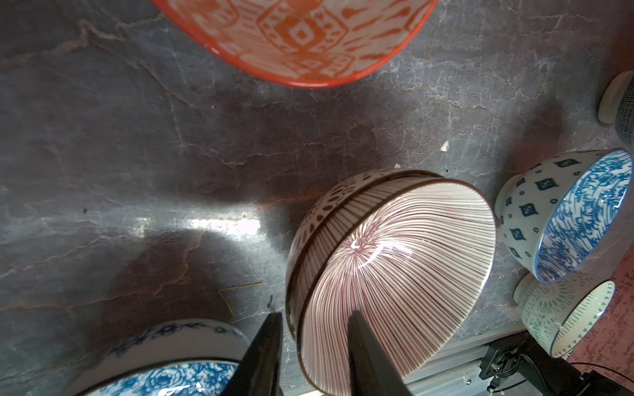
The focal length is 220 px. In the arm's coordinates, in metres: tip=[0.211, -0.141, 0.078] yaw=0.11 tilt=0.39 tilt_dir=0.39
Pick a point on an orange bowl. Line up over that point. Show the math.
Orange bowl: pixel (300, 43)
Going straight down, the gripper lands at: (278, 239)
Offset right in the picture ≈ 0.012 m
Offset up in the picture ≈ 0.106 m
Picture right, in the arm's axes = (cos(yaw), sin(yaw)) = (cos(0.11), sin(0.11)) = (0.994, 0.110)
Picture up, in the arm's axes = (-sin(yaw), cos(yaw)) = (-0.110, 0.994)
Move = offset right · picture right + offset up · picture up = 0.012 · (0.994, 0.110) + 0.106 · (-0.110, 0.994) = (0.000, 0.107) m
New position = tip + move = (0.211, -0.141) + (0.000, 0.107) = (0.211, -0.034) m
Distance to move = √(0.000² + 0.107²) = 0.107 m
Already lined up (within 0.02 m)? 0.107 ≥ 0.02, so no
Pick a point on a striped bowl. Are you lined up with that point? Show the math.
Striped bowl: pixel (393, 248)
Going straight down, the gripper lands at: (278, 239)
Offset right in the picture ≈ 0.070 m
Offset up in the picture ≈ -0.003 m
Picture right, in the arm's axes = (cos(yaw), sin(yaw)) = (cos(0.11), sin(0.11)) = (0.994, 0.110)
Picture up, in the arm's axes = (-sin(yaw), cos(yaw)) = (-0.110, 0.994)
Move = offset right · picture right + offset up · picture up = 0.070 · (0.994, 0.110) + (-0.003) · (-0.110, 0.994) = (0.070, 0.005) m
New position = tip + move = (0.211, -0.141) + (0.070, 0.005) = (0.281, -0.136) m
Distance to move = √(0.070² + 0.005²) = 0.070 m
Lined up (within 0.02 m)? 0.070 ≥ 0.02, so no
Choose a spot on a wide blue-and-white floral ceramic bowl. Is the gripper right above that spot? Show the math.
Wide blue-and-white floral ceramic bowl: pixel (558, 205)
Going straight down, the gripper lands at: (278, 239)
Offset right in the picture ≈ 0.198 m
Offset up in the picture ≈ 0.015 m
Picture right, in the arm's axes = (cos(yaw), sin(yaw)) = (cos(0.11), sin(0.11)) = (0.994, 0.110)
Picture up, in the arm's axes = (-sin(yaw), cos(yaw)) = (-0.110, 0.994)
Move = offset right · picture right + offset up · picture up = 0.198 · (0.994, 0.110) + 0.015 · (-0.110, 0.994) = (0.195, 0.037) m
New position = tip + move = (0.211, -0.141) + (0.195, 0.037) = (0.406, -0.104) m
Distance to move = √(0.195² + 0.037²) = 0.198 m
Lined up (within 0.02 m)? 0.198 ≥ 0.02, so no
